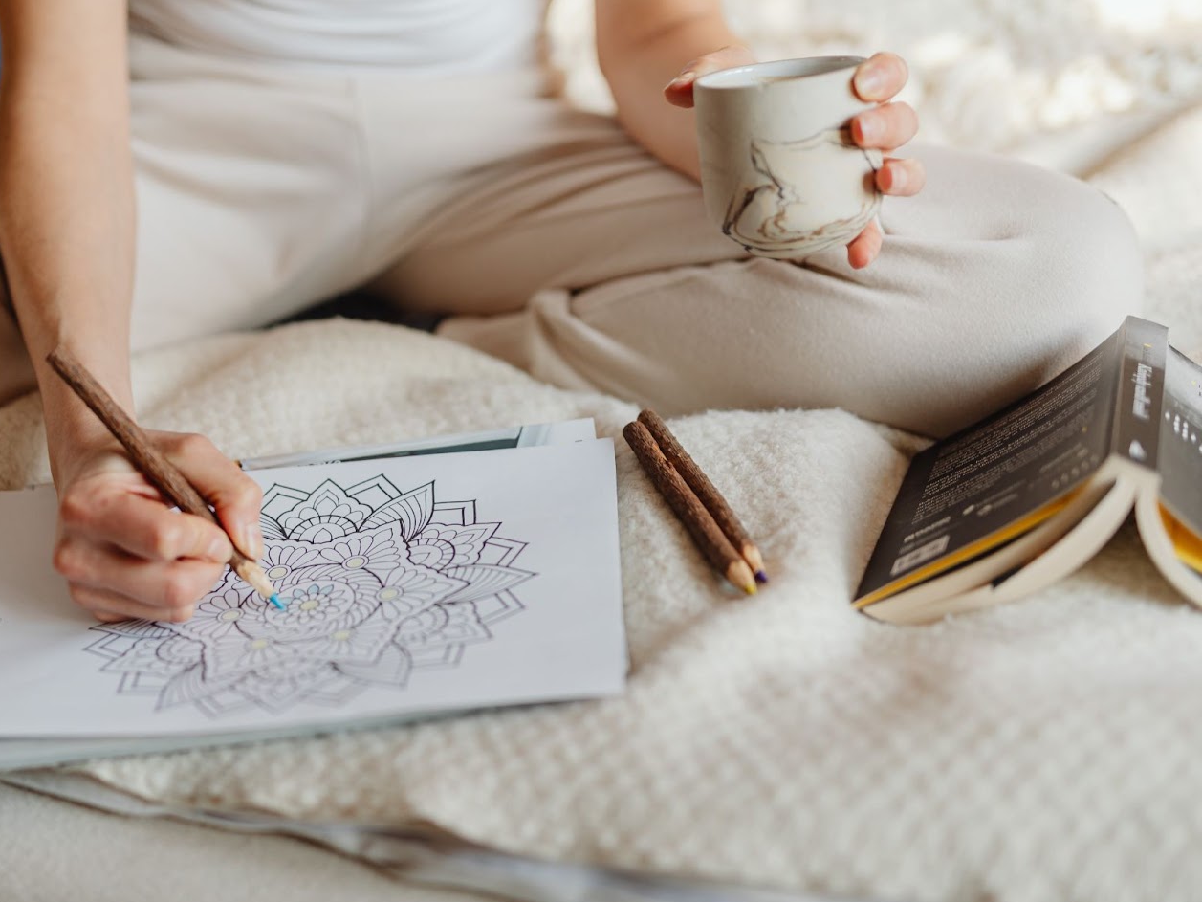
Query: What's the straight distance from the colored pencil located at [153, 461] over to the marbled glaze mug located at [785, 155] (inches)? Return JSON.
Result: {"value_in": 11.3}
Query: the depth at the marbled glaze mug located at [785, 155] (inches)? Return JSON.
Result: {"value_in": 29.9}
Query: 5.6 in: is the marbled glaze mug located at [785, 155] wider than that? Return JSON.
Result: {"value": false}
Query: Looking at the colored pencil located at [153, 461], how wide is it (inches)? Return JSON.
Result: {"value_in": 0.4}
Query: If I'm looking through this camera, how far away is the colored pencil located at [153, 461] (inches)? Return JSON.
Result: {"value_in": 29.4}
